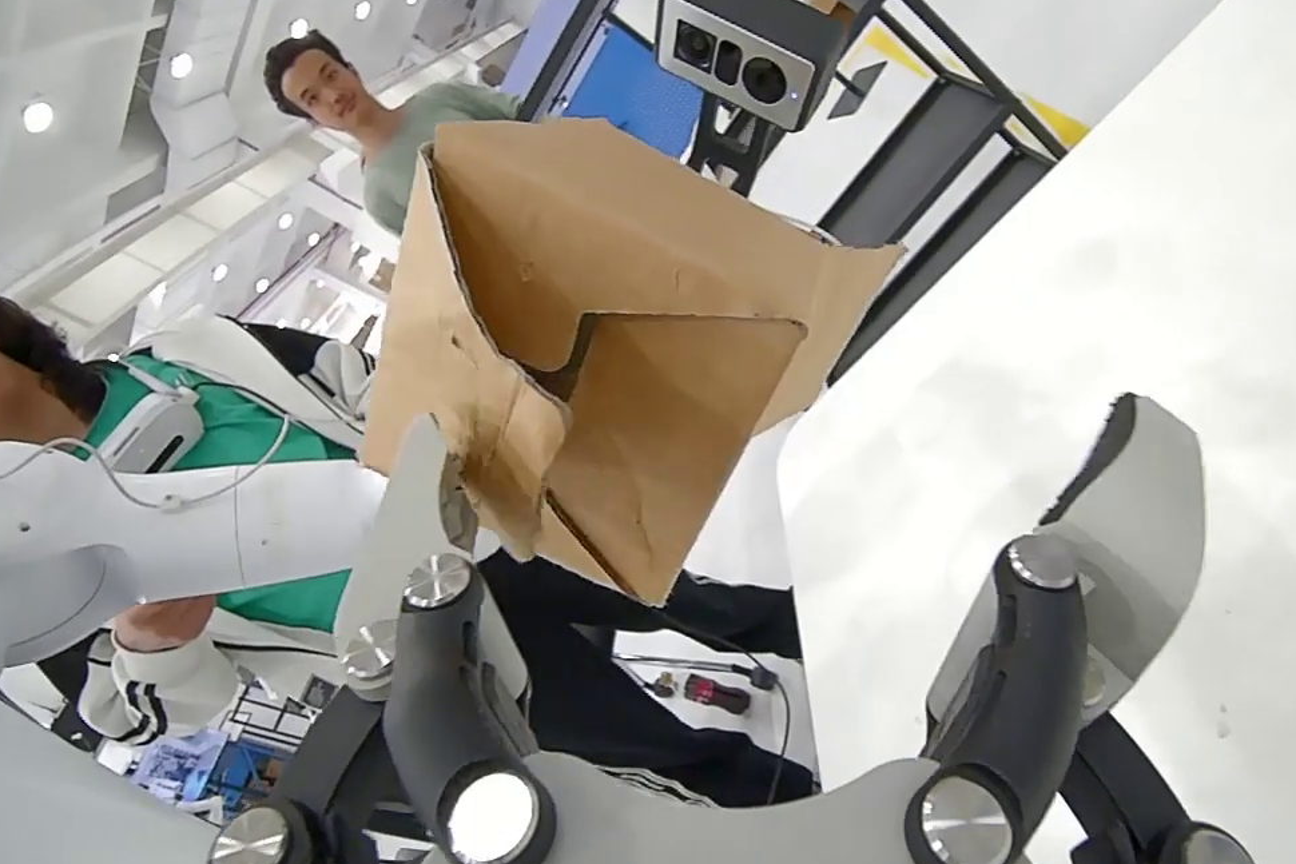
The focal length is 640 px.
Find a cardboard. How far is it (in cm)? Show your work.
Location: (599, 321)
Edges: (397, 269), (766, 425)
Size in the image = √((766 - 397)² + (425 - 269)²) = 401 px
Actual size ≈ 8.6 cm
Depth = focal length · actual size / size in the image = 640 · 8.6 / 401 = 13.7 cm
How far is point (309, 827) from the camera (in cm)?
7.5
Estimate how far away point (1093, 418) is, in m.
0.381
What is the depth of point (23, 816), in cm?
27.8
